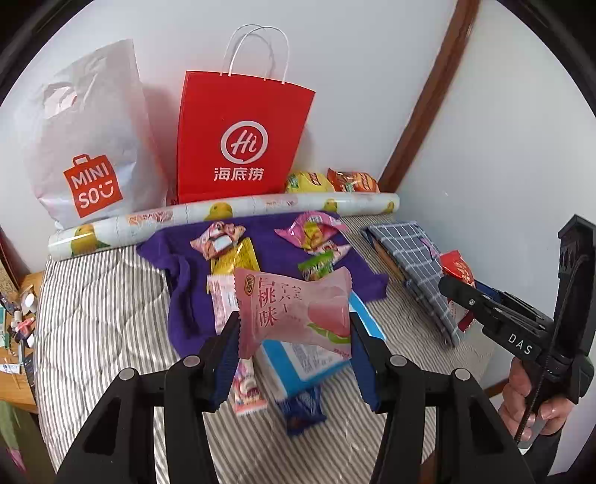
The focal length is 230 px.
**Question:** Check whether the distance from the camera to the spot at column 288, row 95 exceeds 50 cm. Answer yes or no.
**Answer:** No.

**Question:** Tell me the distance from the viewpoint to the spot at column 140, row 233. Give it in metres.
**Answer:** 0.306 m.

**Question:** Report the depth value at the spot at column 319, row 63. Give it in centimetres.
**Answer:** 36.8 cm.

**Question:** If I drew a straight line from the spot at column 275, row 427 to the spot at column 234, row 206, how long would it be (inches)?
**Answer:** 13.5 in.

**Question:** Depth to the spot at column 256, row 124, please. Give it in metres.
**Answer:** 0.332 m.

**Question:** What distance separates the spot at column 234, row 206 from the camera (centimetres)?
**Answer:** 38.3 cm.

